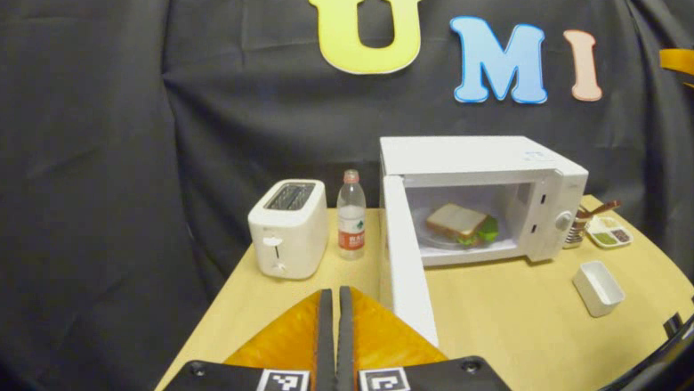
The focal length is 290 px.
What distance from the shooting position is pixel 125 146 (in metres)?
0.608

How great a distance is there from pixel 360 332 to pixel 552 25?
115.5 centimetres

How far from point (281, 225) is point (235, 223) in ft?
1.897

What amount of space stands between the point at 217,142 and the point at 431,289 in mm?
782

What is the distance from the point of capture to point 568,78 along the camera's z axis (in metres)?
0.707

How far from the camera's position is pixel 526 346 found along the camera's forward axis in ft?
1.204

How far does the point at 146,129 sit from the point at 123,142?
0.327 feet

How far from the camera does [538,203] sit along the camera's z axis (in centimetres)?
52.3

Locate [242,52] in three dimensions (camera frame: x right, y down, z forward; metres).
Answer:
(-0.308, -0.468, 0.696)

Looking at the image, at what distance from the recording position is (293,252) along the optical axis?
0.550m

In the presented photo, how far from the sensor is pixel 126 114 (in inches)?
23.26

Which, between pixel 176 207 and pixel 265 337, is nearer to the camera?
pixel 265 337

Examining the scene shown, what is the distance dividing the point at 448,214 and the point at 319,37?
66.1cm

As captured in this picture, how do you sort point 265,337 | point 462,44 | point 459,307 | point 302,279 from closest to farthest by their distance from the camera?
point 265,337
point 459,307
point 302,279
point 462,44

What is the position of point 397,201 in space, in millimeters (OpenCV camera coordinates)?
(73, 11, 406)

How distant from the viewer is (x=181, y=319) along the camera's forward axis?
84.8cm

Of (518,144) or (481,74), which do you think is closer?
(518,144)

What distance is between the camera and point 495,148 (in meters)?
0.612

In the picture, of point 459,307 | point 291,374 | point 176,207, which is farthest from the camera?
point 176,207

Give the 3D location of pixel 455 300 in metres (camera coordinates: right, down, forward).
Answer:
(0.220, 0.249, 0.519)

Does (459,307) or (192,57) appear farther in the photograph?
(192,57)

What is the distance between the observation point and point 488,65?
0.731m

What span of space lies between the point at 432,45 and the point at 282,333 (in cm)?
88.5
